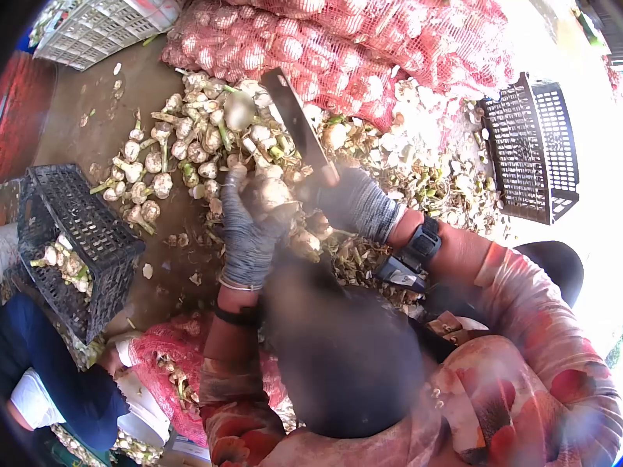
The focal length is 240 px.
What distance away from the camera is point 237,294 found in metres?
0.29

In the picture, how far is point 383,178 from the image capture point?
52.5 cm

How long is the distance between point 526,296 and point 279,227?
314mm

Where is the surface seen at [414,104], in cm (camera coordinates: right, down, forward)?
(22.5, -29.1, 44.5)

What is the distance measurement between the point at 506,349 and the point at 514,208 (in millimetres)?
616

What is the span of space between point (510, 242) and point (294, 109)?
0.85m

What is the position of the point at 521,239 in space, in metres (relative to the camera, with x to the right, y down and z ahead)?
(0.792, 0.019, 0.646)

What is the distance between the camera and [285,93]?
23.1 cm

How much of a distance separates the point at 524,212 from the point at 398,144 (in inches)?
17.93

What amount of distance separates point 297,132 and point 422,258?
214mm

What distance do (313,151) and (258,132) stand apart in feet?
0.67

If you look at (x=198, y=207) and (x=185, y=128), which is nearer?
(x=185, y=128)

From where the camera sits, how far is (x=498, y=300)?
0.21 m

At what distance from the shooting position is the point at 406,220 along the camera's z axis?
0.878 ft

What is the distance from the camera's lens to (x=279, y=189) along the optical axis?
0.959 feet

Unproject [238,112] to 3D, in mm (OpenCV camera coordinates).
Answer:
(-151, -246, 426)

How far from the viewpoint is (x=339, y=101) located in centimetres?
42.3

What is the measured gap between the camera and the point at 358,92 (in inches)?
15.45

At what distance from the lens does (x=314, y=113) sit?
1.566 ft
